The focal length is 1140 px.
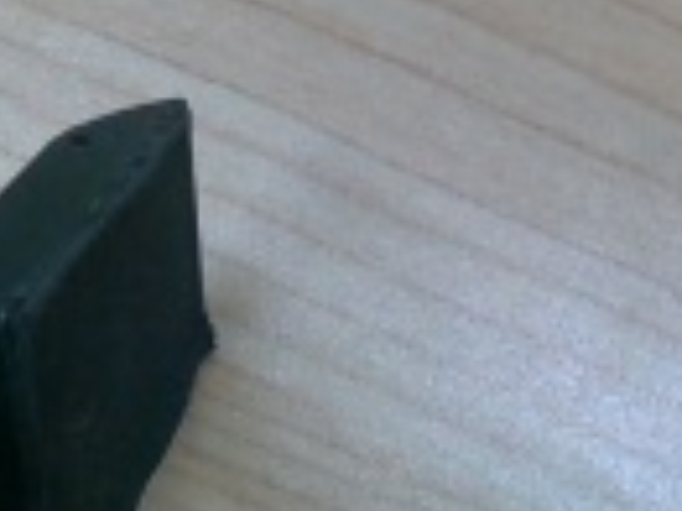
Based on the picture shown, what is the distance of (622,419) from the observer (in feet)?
0.34

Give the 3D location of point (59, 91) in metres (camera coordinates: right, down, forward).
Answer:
(-0.029, -0.018, 0.122)

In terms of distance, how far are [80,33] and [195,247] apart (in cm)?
4.5

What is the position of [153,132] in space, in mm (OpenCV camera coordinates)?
(-14, -9, 86)

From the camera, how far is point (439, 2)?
0.396 ft

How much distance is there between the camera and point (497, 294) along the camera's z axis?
0.354 ft

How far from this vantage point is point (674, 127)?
112 mm

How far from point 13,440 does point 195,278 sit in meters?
0.03

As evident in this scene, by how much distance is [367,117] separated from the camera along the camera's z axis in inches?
4.59

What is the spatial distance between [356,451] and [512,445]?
1.4cm

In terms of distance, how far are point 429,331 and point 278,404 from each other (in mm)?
15

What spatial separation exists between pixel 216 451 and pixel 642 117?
52 millimetres

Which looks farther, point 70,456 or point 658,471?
point 658,471

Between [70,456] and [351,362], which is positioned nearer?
[70,456]

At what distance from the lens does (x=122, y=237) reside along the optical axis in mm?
77

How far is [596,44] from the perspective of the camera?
11.7 centimetres

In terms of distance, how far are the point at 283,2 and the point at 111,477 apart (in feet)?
0.20

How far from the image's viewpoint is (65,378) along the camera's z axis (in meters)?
0.07

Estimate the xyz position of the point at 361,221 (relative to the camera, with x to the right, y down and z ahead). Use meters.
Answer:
(0.002, -0.003, 0.112)

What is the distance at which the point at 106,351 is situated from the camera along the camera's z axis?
0.250 feet
